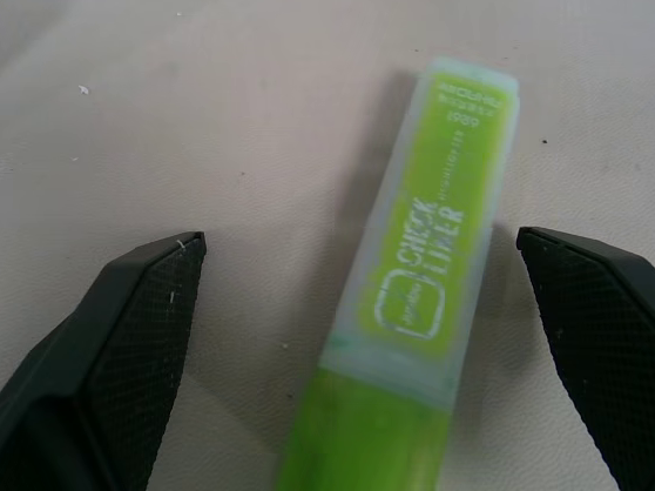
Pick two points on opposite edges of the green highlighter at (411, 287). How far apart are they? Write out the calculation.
Actual span ≈ 2.4 cm
Edges: (351, 270), (474, 305)
Span in the image = √((474 − 351)² + (305 − 270)²) = 128 px
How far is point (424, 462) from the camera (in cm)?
7.5
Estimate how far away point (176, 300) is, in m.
0.081
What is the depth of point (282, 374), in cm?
9.4
